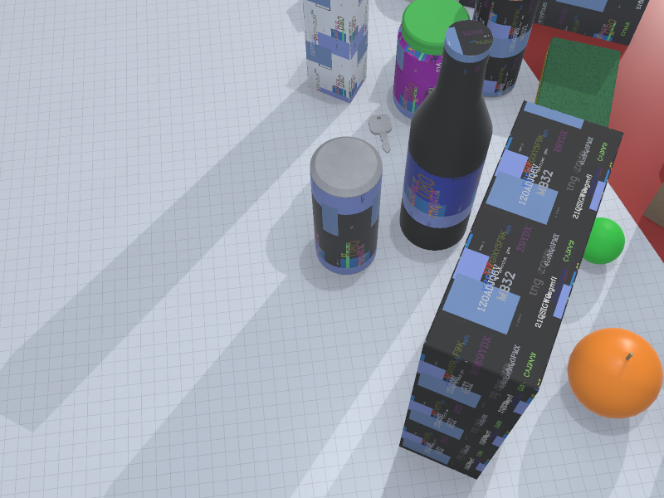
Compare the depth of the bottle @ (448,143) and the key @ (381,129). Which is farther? the key
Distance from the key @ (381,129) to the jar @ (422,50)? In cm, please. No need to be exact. 10cm
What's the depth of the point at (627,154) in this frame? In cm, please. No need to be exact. 73cm
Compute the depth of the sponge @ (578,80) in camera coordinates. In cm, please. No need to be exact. 73cm
